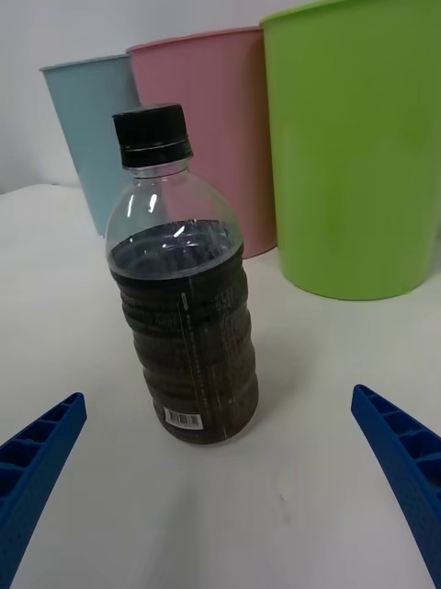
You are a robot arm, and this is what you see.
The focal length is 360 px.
point (220, 297)/point (393, 98) farther from lens: Point (393, 98)
depth of point (153, 40): 51.2 cm
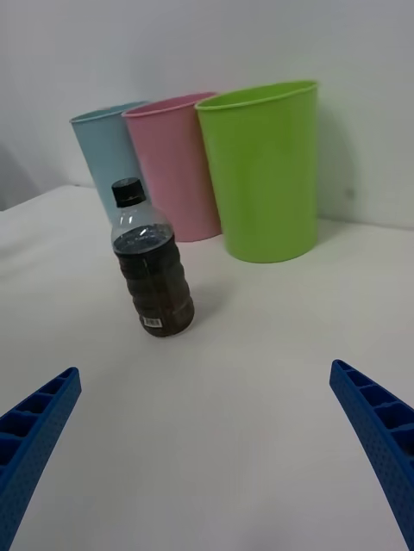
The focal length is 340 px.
point (266, 322)/point (102, 89) farther from lens: Point (102, 89)
depth of point (36, 424): 10.5 cm
